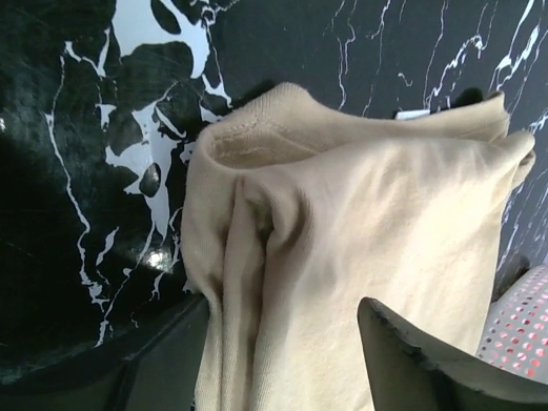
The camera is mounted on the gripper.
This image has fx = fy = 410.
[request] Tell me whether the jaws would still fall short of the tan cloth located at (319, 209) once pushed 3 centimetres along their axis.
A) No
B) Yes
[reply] A
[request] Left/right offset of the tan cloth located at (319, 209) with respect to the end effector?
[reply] Right by 1.3 centimetres
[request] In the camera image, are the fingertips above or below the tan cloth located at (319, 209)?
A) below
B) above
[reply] A
